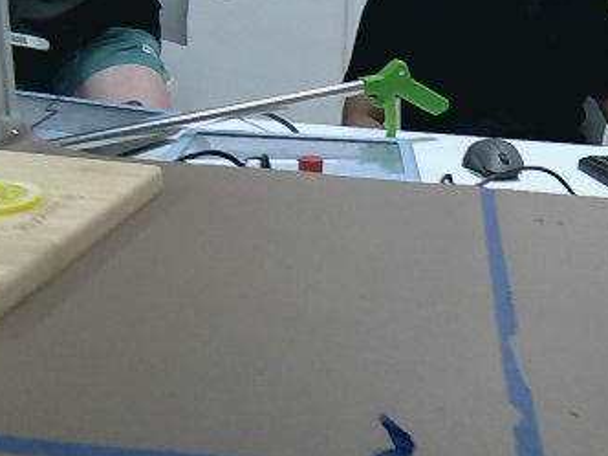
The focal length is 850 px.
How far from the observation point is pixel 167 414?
329 mm

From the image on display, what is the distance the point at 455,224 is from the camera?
568 millimetres

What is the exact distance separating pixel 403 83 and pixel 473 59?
39.4 cm

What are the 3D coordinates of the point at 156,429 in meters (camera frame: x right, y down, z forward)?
(-0.055, 0.075, 0.319)

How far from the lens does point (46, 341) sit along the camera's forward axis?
0.386m

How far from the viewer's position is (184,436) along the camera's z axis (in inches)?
12.37

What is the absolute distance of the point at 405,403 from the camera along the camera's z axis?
0.341 m

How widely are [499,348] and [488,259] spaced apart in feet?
0.408

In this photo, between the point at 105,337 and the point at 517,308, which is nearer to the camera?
the point at 105,337

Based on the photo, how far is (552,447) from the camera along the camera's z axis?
31.2 cm

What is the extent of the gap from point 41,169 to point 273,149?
50.2 centimetres

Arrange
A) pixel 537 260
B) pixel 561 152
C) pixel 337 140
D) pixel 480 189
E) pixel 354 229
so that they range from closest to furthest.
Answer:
pixel 537 260 → pixel 354 229 → pixel 480 189 → pixel 337 140 → pixel 561 152

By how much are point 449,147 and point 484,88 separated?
0.374 metres

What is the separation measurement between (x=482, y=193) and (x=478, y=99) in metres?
0.992

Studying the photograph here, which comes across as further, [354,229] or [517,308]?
[354,229]

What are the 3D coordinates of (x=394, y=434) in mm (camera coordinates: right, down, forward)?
(32, 73, 294)

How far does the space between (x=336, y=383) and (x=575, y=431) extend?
0.330ft

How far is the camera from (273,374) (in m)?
0.362

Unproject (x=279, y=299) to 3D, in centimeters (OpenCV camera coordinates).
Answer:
(-1.3, 3.7, 43.9)

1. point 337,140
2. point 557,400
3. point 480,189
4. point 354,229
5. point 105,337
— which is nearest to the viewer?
point 557,400

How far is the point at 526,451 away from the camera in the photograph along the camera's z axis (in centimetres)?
31.0

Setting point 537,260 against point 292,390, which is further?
point 537,260

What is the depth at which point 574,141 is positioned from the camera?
64.24 inches
